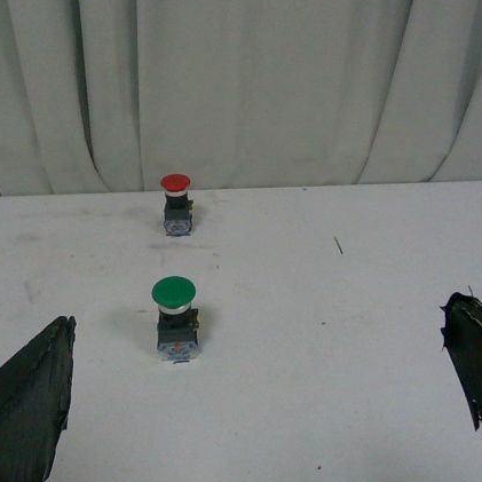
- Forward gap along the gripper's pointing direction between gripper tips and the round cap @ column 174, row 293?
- Roughly 9.1 inches ahead of the tips.
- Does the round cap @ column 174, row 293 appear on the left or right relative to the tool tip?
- Left, I think.
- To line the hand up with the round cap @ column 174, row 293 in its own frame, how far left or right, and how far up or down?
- Move 1.4 inches to the left and 7.3 inches down.
